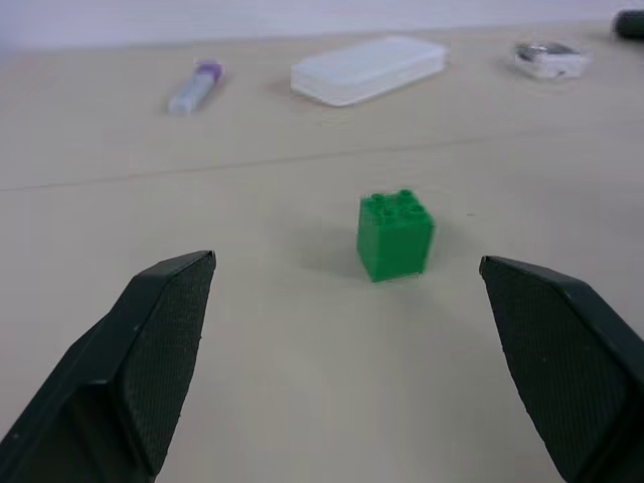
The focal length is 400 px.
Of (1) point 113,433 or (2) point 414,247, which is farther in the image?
(2) point 414,247

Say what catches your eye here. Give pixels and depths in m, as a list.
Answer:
- green cube (393, 234): 0.199 m

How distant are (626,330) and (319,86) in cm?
40.6

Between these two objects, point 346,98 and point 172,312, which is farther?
point 346,98

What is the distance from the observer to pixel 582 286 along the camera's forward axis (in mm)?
74

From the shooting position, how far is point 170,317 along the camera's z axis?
72mm

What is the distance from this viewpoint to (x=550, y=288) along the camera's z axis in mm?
75

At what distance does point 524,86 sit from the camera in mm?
453

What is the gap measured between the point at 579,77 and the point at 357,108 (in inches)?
11.32

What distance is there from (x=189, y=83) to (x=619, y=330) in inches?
18.57

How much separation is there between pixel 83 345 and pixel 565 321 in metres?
0.081

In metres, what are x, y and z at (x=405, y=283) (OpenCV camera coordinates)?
(0.044, 0.022, 0.213)

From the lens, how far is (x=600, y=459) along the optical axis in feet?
0.202

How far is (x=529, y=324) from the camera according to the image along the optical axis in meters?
0.080

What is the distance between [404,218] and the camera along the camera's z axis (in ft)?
0.664

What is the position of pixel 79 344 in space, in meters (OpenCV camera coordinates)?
(-0.038, 0.016, 0.061)

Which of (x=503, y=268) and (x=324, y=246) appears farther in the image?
(x=324, y=246)

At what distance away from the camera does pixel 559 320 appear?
0.232 ft
